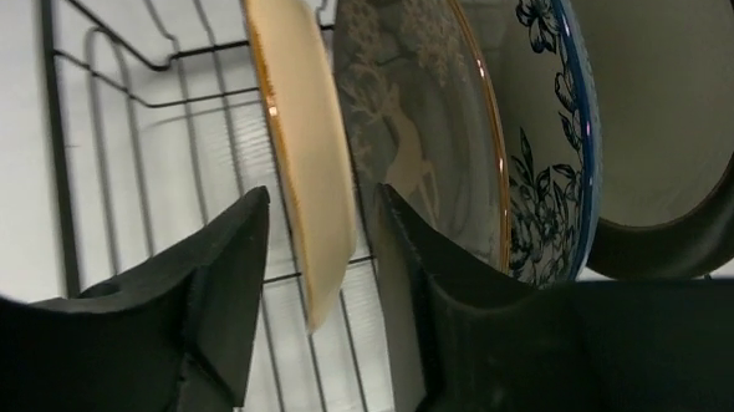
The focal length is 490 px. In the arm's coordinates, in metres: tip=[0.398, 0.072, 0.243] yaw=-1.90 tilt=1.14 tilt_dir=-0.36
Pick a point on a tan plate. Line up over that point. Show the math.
Tan plate: pixel (299, 143)
Going straight down, the gripper lands at: (320, 206)
Offset right in the image ≈ -0.007 m
Offset up in the image ≈ 0.021 m
Image right, in the arm's axes = (cos(yaw), sin(yaw)) = (cos(-1.90), sin(-1.90)) = (-0.323, -0.946)
Image up, in the arm's axes = (-sin(yaw), cos(yaw)) = (0.946, -0.323)
Move = offset right × image right + offset up × image up = -0.007 × (-0.323, -0.946) + 0.021 × (0.946, -0.323) = (0.022, 0.000) m
New position = tip + move = (0.398, 0.072) + (0.022, 0.000) = (0.420, 0.072) m
Length of the move = √(0.022² + 0.000²) = 0.022 m
Lined up to begin with (within 0.02 m)? 0.022 ≥ 0.02, so no
